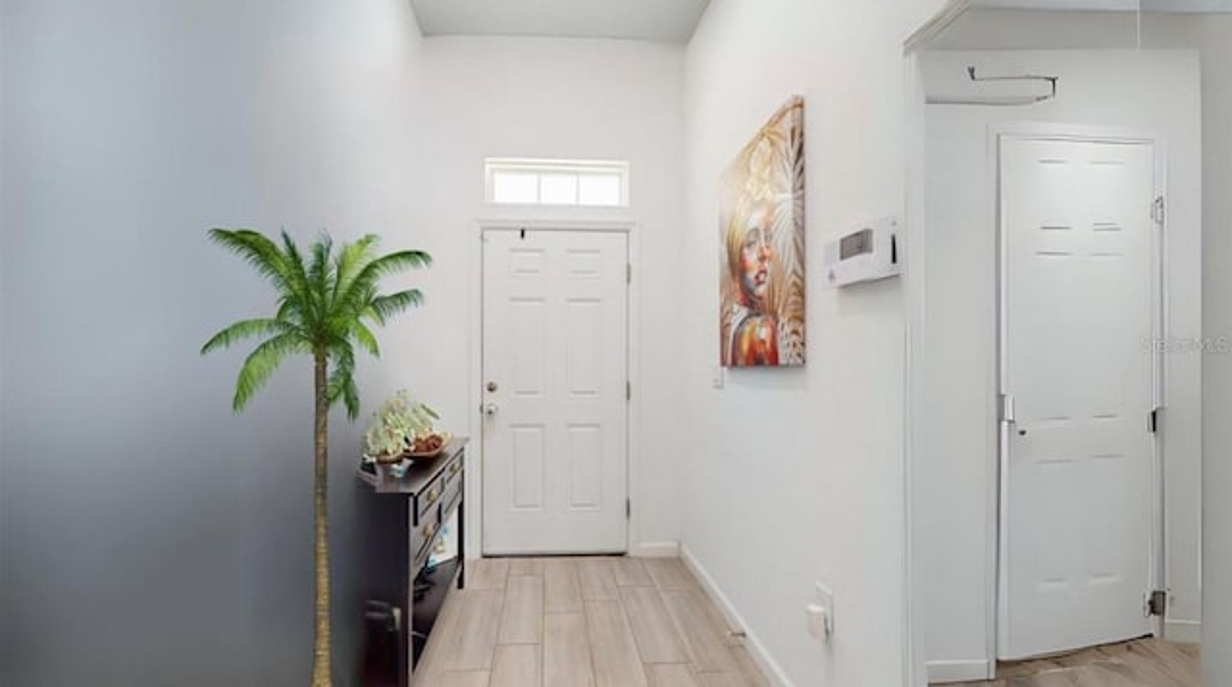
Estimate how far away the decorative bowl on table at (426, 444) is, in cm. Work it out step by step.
Opposite edges: (404, 454), (448, 438)
Physical size: about 18.8 cm
Apparent size = sqrt((448 - 404)^2 + (454 - 438)^2) = 47 px
Focal length: about 660 px
Distance = focal length * physical size / apparent size = 660 * 18.8 / 47 = 264.0 cm
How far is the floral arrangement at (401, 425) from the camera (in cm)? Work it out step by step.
Opposite edges: (365, 432), (436, 432)
Physical size: about 27.1 cm
Apparent size = 436 - 365 = 71 px
Distance = focal length * physical size / apparent size = 660 * 27.1 / 71 = 251.9 cm
